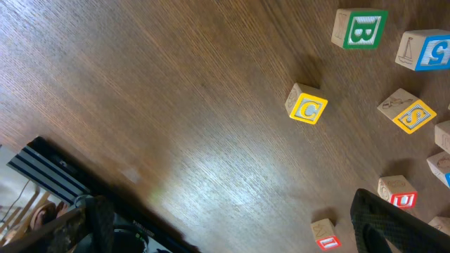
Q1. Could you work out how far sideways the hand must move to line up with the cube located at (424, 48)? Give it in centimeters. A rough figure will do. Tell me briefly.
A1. Around 17 cm to the right.

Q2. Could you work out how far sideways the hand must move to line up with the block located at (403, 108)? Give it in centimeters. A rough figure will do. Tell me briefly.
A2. Around 18 cm to the right.

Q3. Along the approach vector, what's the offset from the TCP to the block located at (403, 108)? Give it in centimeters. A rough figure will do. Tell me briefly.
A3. 14 cm or so.

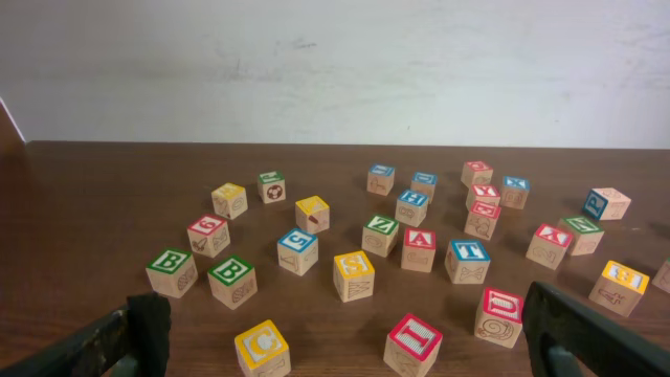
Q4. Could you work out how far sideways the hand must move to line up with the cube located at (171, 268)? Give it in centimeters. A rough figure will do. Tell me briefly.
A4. Around 15 cm to the left.

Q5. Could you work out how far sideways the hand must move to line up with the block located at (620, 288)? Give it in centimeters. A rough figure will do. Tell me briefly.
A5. Around 25 cm to the right.

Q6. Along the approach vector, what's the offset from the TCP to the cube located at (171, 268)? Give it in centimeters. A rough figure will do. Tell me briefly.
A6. 17 cm or so.

